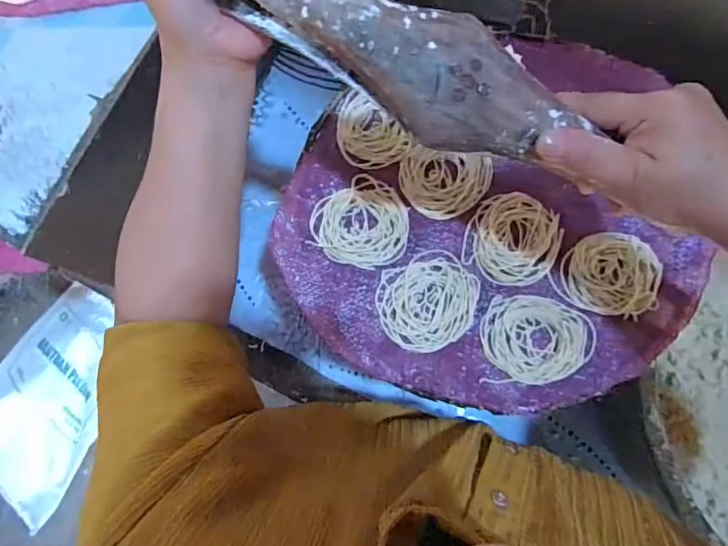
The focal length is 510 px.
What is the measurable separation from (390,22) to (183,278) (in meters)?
0.20

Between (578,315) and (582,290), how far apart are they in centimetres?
2.2

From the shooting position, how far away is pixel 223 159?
323 millimetres

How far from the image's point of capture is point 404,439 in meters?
0.38

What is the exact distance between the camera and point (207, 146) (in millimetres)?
311

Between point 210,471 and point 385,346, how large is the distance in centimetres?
19.1

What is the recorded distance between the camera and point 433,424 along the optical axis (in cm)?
40.5

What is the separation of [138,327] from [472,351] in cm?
25.6

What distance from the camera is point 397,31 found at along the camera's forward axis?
268 mm

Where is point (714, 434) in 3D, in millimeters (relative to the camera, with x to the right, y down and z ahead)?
(354, 164, 541)

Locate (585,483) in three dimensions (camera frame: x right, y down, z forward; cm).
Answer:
(15.4, 14.7, 36.5)

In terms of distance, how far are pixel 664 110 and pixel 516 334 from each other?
20.2 centimetres

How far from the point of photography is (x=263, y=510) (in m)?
0.26

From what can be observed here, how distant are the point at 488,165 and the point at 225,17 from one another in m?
0.26

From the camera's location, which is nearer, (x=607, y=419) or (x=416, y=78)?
(x=416, y=78)

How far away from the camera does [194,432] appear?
26.4 cm

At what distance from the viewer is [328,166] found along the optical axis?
0.44m

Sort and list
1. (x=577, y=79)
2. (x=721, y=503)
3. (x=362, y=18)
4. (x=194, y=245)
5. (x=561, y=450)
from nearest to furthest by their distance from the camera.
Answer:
(x=362, y=18)
(x=194, y=245)
(x=577, y=79)
(x=721, y=503)
(x=561, y=450)

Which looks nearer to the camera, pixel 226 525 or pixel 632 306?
pixel 226 525

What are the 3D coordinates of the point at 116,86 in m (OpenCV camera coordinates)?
(-0.211, -0.159, 0.416)

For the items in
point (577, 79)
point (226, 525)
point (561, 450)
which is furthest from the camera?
point (561, 450)

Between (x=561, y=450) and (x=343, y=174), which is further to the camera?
(x=561, y=450)

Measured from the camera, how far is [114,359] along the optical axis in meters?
0.32
